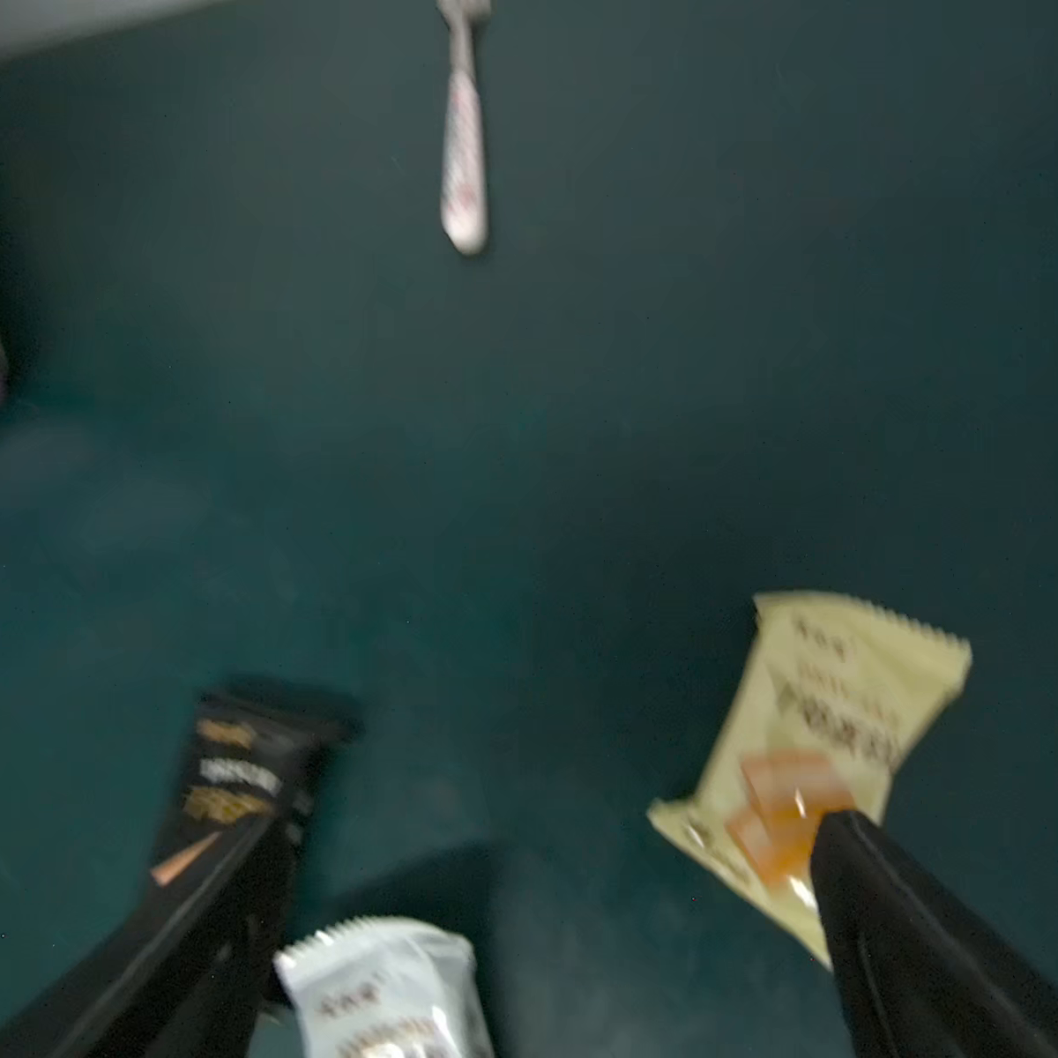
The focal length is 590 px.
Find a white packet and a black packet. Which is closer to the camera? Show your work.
White packet: pixel (376, 979), depth ~ 16.1 cm
Black packet: pixel (239, 778), depth ~ 18.5 cm
Comparison: 16.1 < 18.5
Closer to the camera: white packet
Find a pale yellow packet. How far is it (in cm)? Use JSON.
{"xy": [836, 696], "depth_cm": 17.2}
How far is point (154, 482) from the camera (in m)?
0.253
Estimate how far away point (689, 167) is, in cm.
25.9
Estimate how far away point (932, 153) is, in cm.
24.0
